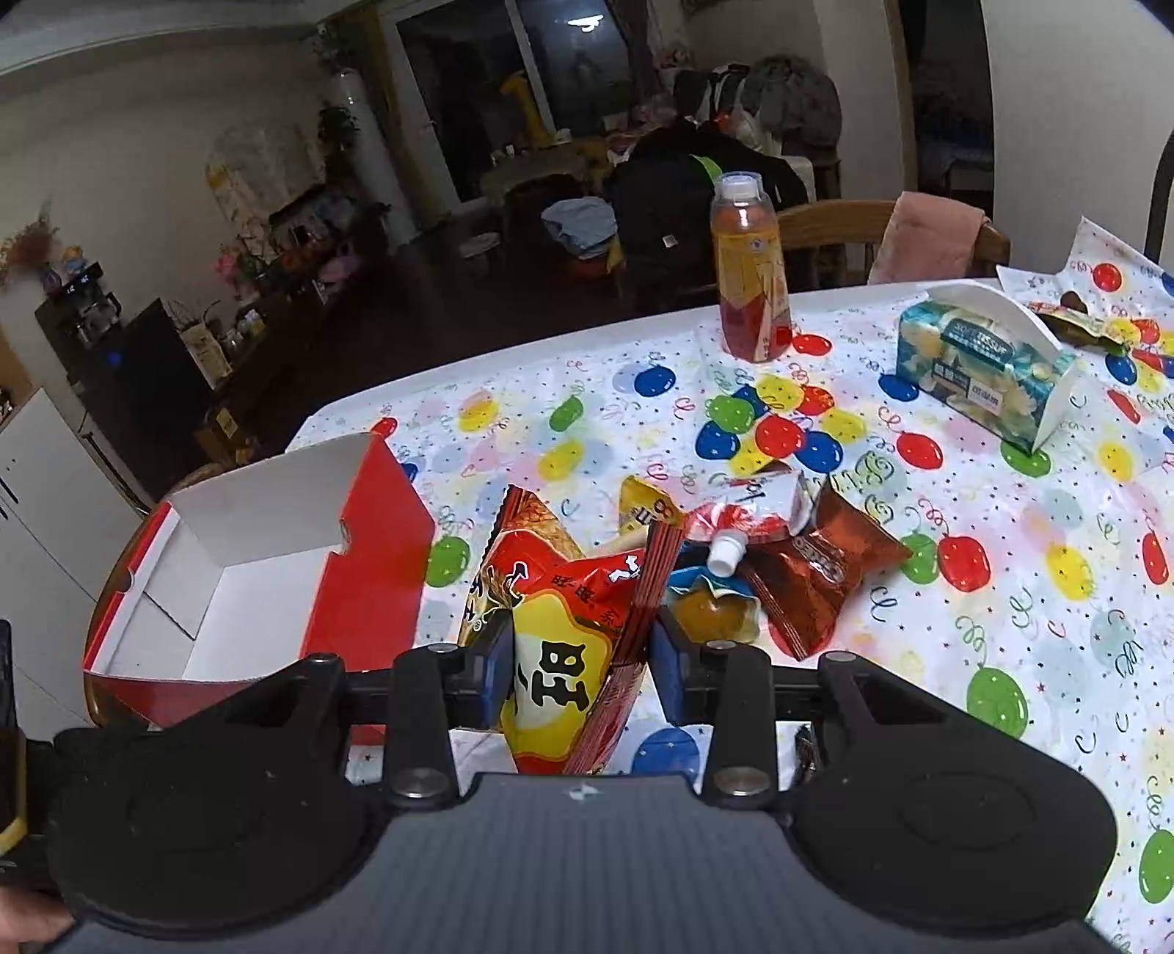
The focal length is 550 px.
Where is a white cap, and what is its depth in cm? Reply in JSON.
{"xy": [727, 551], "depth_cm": 29.3}
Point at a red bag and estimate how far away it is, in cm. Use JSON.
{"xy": [566, 632], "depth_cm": 13.0}
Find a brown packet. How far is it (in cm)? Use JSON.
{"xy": [822, 566], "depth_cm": 29.7}
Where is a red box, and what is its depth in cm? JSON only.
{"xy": [243, 580], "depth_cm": 48.4}
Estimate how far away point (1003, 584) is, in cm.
27.8
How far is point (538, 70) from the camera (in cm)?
362.2
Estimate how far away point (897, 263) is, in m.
0.753
